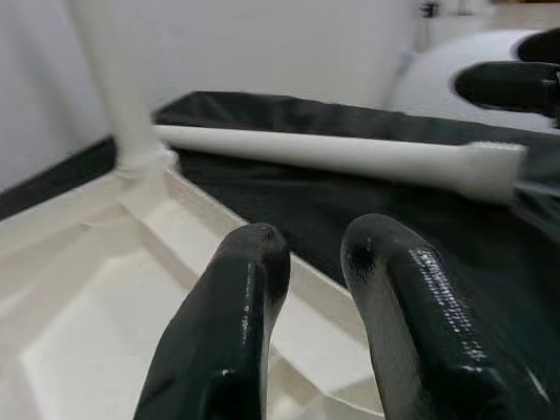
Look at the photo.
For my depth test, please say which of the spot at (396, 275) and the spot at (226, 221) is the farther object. spot at (226, 221)
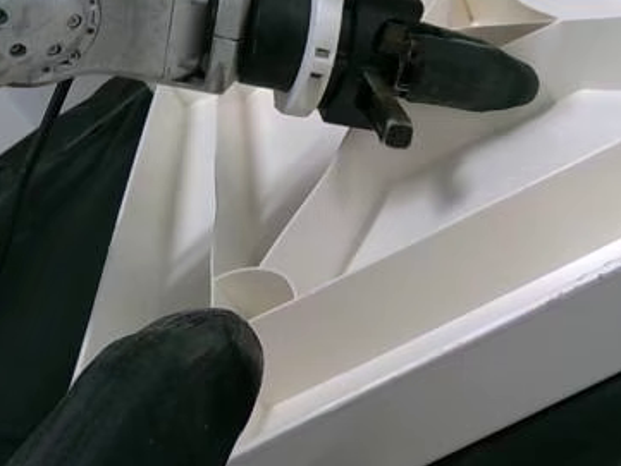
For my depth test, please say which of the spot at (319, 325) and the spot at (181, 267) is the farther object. spot at (181, 267)
